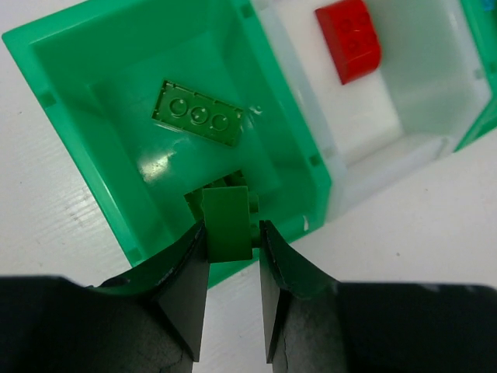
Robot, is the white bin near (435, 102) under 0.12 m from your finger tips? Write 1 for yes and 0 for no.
0

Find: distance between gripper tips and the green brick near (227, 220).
~0.02 m

